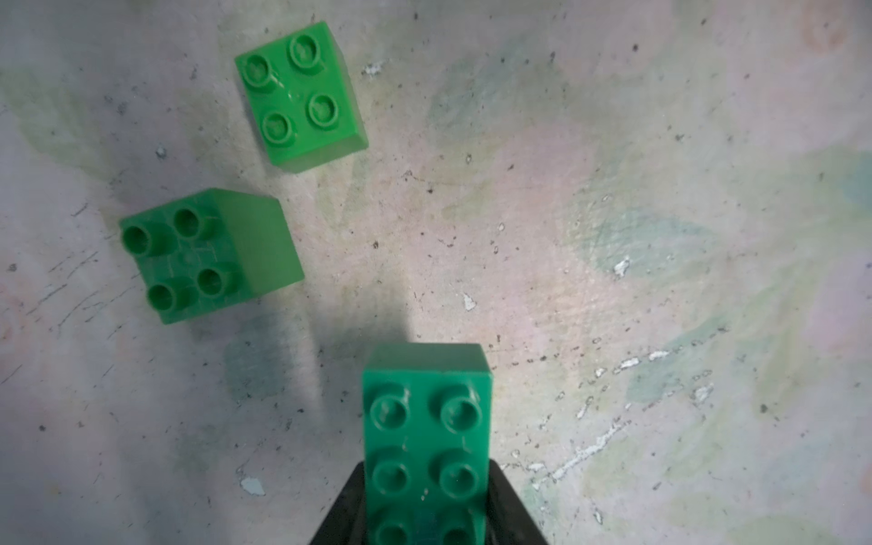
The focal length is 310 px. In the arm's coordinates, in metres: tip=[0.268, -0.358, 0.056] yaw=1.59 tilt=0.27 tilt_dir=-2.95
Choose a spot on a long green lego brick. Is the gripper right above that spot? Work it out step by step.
Long green lego brick: pixel (427, 438)
Spot straight below the gripper: (426, 465)
Offset right in the image ~ 0.000 m
Offset up in the image ~ 0.023 m
Image right, in the arm's axes = (cos(yaw), sin(yaw)) = (cos(1.59), sin(1.59)) = (-0.019, 1.000)
Image up, in the arm's axes = (-sin(yaw), cos(yaw)) = (-1.000, -0.019)
Move = offset right * image right + offset up * image up = 0.000 * (-0.019, 1.000) + 0.023 * (-1.000, -0.019) = (-0.023, 0.000) m
New position = tip + move = (0.268, -0.358) + (-0.023, 0.000) = (0.245, -0.358) m
Distance to move = sqrt((-0.023)**2 + 0.000**2) = 0.023 m
Lined up (within 0.02 m)? 0.023 >= 0.02, so no
